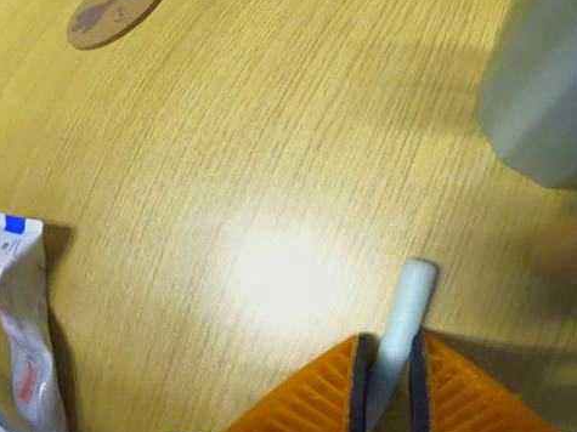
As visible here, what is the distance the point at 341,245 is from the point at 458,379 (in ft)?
0.236

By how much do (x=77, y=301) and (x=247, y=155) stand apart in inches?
4.89

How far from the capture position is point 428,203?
0.145 m

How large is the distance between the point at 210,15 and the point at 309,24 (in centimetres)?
6.2

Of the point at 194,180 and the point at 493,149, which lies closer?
the point at 493,149

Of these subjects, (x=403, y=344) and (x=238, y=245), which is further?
(x=238, y=245)

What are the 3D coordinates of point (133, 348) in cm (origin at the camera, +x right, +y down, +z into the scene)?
(-7.7, 7.1, 16.6)

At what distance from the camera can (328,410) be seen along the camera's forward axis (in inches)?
3.81

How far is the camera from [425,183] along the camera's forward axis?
146mm

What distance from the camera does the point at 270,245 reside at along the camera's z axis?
0.158 m

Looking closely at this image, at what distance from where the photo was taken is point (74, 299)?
7.04 inches

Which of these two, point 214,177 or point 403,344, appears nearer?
point 403,344

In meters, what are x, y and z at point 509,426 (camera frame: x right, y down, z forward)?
(0.050, 0.063, 0.073)

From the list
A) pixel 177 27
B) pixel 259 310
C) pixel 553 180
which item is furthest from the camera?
pixel 177 27

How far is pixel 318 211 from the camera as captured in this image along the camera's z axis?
6.12 inches

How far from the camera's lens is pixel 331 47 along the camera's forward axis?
0.169 metres

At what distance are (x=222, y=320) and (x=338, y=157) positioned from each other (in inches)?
3.59

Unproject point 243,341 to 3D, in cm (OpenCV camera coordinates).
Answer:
(-2.1, 5.8, 15.4)

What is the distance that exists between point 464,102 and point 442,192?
0.157 ft

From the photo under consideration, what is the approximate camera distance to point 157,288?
0.548ft

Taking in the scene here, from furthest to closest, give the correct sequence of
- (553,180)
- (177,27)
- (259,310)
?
1. (177,27)
2. (259,310)
3. (553,180)

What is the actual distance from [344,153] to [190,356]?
12.0 centimetres

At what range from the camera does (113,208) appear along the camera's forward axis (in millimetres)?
181
